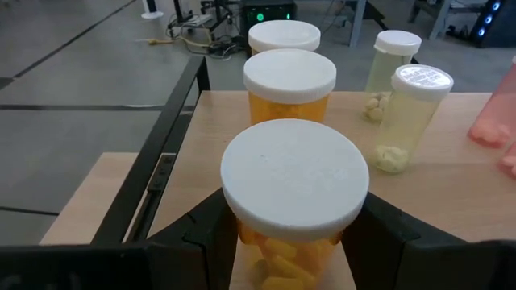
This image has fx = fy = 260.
Are my fingertips within 7.9 centimetres of the large orange bottle at column 292, row 205? Answer: yep
